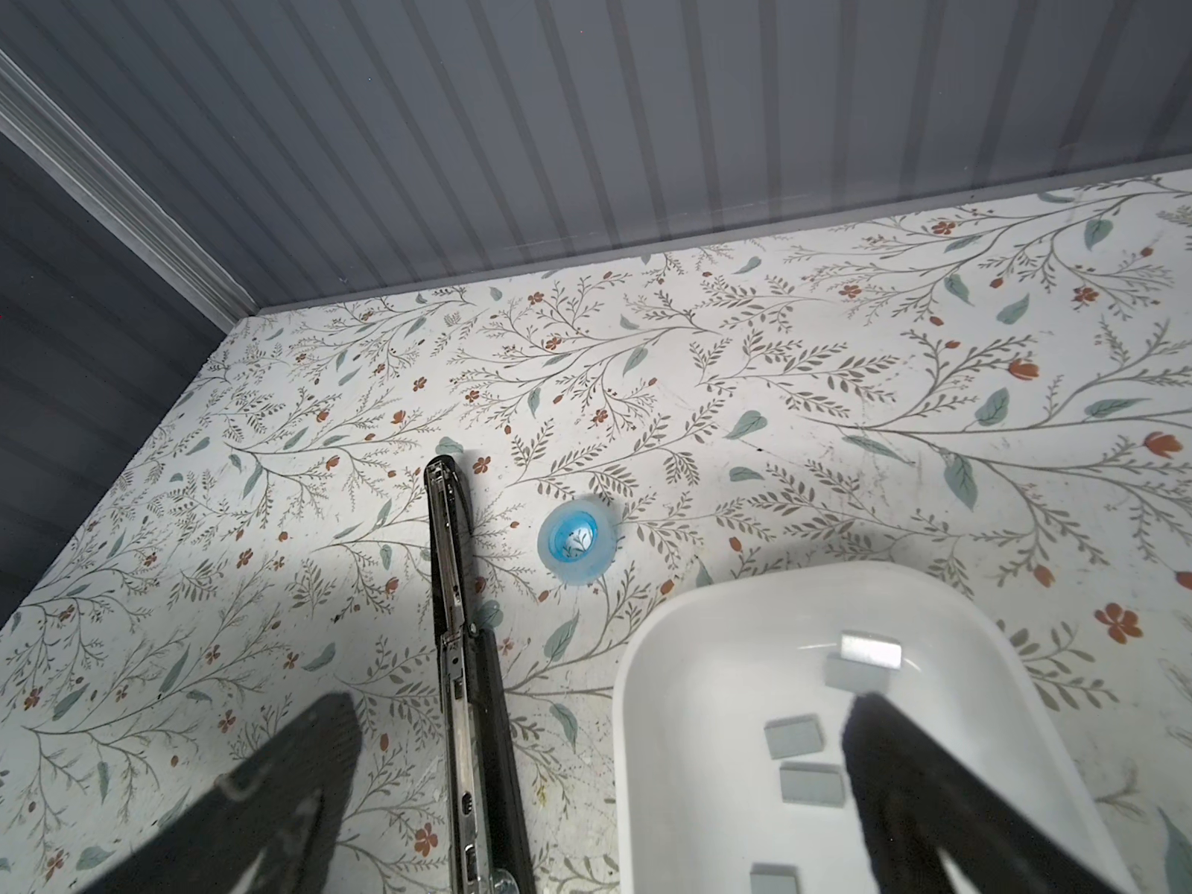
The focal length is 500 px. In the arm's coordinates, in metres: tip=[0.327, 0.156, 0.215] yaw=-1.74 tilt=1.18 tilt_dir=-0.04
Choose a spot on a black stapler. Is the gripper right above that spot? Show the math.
Black stapler: pixel (456, 604)
Where the gripper would land: (722, 817)
Offset right in the picture ≈ -0.155 m
Offset up in the picture ≈ 0.110 m
Picture right, in the arm's axes = (cos(yaw), sin(yaw)) = (cos(-1.74), sin(-1.74)) = (-0.168, -0.986)
Picture up, in the arm's axes = (-sin(yaw), cos(yaw)) = (0.986, -0.168)
Move = offset right × picture right + offset up × picture up = -0.155 × (-0.168, -0.986) + 0.110 × (0.986, -0.168) = (0.135, 0.134) m
New position = tip + move = (0.327, 0.156) + (0.135, 0.134) = (0.462, 0.290) m
Distance to move = √(0.135² + 0.134²) = 0.190 m
Lined up (within 0.02 m)? 0.190 ≥ 0.02, so no
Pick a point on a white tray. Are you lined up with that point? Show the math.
White tray: pixel (644, 697)
Where the gripper would land: (722, 817)
Offset right in the picture ≈ -0.025 m
Offset up in the picture ≈ 0.041 m
Picture right, in the arm's axes = (cos(yaw), sin(yaw)) = (cos(-1.74), sin(-1.74)) = (-0.168, -0.986)
Picture up, in the arm's axes = (-sin(yaw), cos(yaw)) = (0.986, -0.168)
Move = offset right × picture right + offset up × picture up = -0.025 × (-0.168, -0.986) + 0.041 × (0.986, -0.168) = (0.045, 0.018) m
New position = tip + move = (0.327, 0.156) + (0.045, 0.018) = (0.372, 0.174) m
Distance to move = √(0.045² + 0.018²) = 0.048 m
Lined up (within 0.02 m)? 0.048 ≥ 0.02, so no
